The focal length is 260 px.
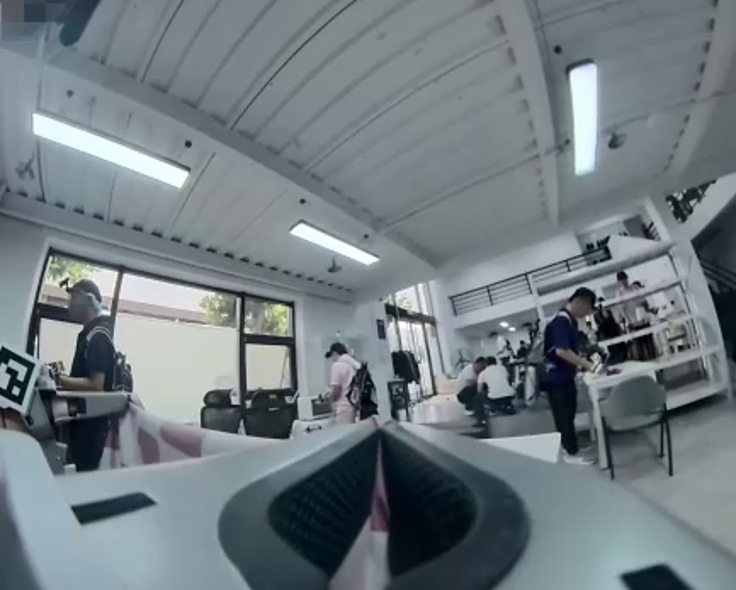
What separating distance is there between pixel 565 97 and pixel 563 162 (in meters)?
0.883

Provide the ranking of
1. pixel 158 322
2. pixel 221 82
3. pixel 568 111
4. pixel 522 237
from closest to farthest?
pixel 221 82
pixel 568 111
pixel 158 322
pixel 522 237

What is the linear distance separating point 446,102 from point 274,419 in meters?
2.972

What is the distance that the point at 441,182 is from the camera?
8.096 ft

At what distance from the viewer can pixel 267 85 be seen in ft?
4.484

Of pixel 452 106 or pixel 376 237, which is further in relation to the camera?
pixel 376 237

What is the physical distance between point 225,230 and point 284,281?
1353 millimetres

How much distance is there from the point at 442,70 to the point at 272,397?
113.52 inches

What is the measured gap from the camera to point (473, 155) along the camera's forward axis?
82.98 inches

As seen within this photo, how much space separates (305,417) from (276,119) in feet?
9.637

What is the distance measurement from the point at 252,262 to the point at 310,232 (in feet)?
5.346

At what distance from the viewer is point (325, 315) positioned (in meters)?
4.572

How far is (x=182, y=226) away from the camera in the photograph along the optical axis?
2.576m

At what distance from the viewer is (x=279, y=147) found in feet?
6.140

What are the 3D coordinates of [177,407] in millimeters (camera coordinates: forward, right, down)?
(2665, -2384, 1377)

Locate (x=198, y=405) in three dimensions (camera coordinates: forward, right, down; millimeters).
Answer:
(2854, -2205, 1407)

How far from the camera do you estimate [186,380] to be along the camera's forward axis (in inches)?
112.43

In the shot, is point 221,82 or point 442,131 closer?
point 221,82

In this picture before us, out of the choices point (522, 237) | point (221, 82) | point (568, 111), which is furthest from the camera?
point (522, 237)

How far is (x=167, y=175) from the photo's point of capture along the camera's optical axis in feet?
4.969

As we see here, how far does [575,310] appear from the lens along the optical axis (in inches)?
77.75

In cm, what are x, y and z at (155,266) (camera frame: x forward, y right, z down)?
(270.1, -263.8, -35.5)

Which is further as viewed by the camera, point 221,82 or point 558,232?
point 558,232
